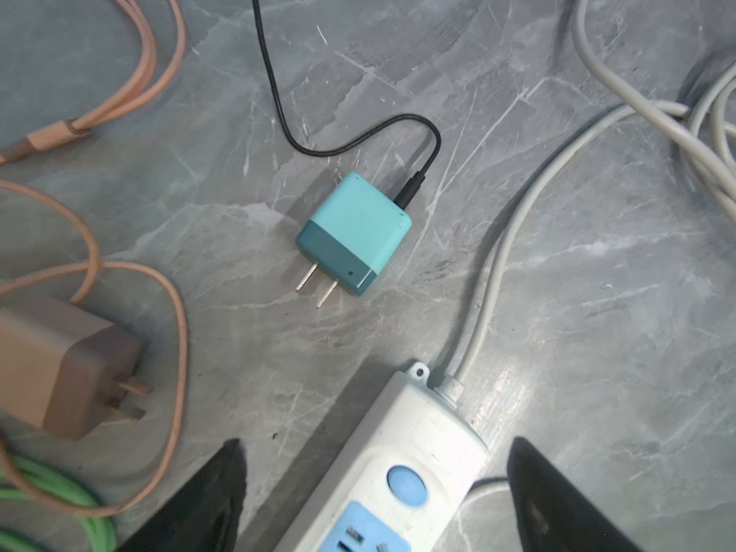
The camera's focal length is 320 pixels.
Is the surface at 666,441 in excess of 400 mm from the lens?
no
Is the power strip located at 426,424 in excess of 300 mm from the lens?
no
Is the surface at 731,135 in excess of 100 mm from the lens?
yes
